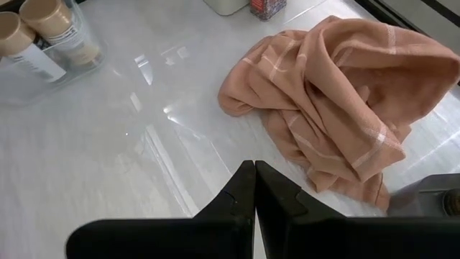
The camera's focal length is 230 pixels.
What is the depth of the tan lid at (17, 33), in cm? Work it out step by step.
Physical size ~ 5.1 cm
Endpoints: (17, 15), (17, 52)
Size in pixels = 52 - 15 = 37 px
Distance = focal length * physical size / size in pixels = 230 * 5.1 / 37 = 31.7 cm
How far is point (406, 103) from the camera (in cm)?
28.0
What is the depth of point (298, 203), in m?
0.07
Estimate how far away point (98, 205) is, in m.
0.34
